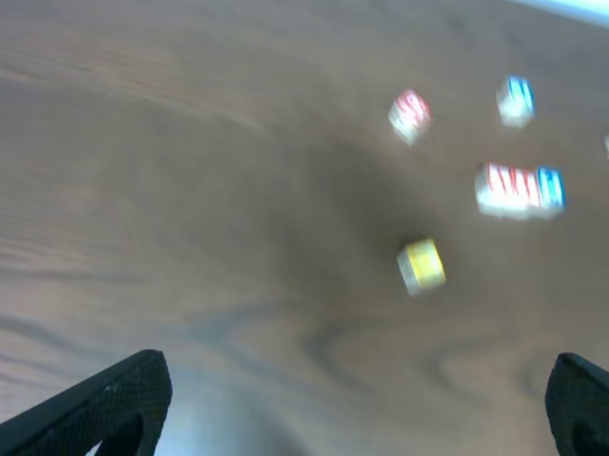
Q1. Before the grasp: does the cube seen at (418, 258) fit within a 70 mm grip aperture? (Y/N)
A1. Y.

